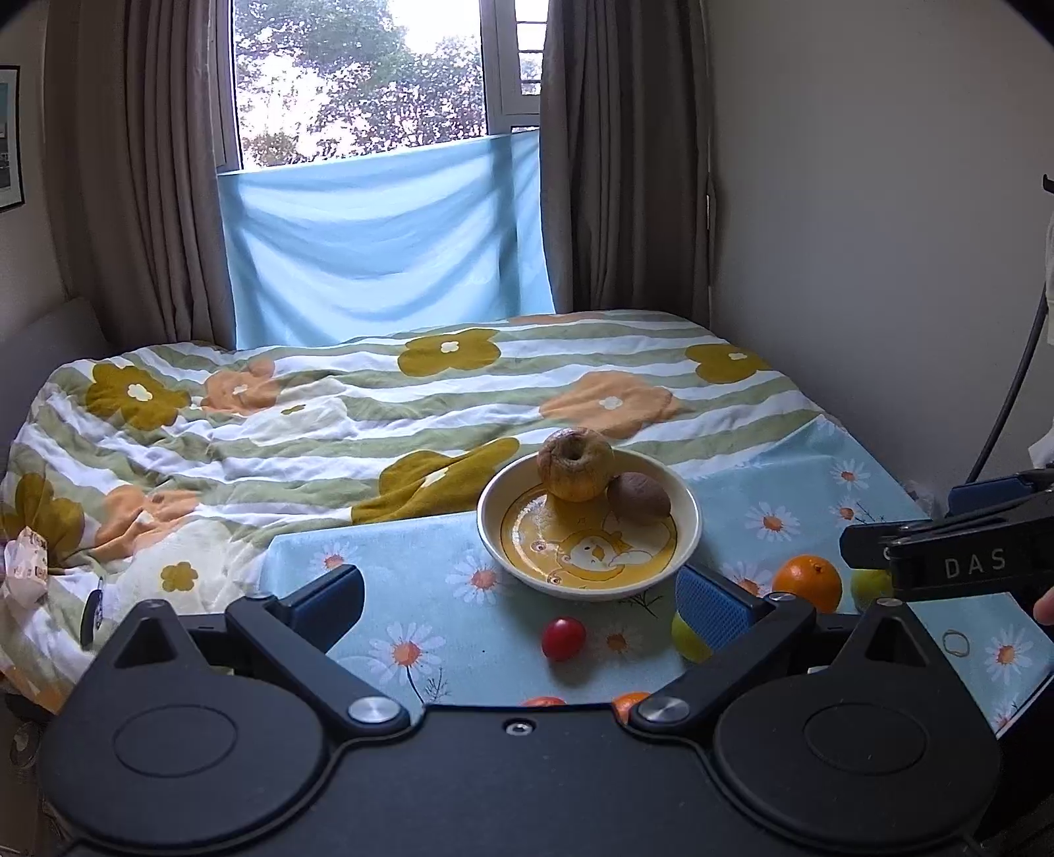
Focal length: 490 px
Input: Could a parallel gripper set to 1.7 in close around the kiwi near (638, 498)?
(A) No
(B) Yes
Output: A
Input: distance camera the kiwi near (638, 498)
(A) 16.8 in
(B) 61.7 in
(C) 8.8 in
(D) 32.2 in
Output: A
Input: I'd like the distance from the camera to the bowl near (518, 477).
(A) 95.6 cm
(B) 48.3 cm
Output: B
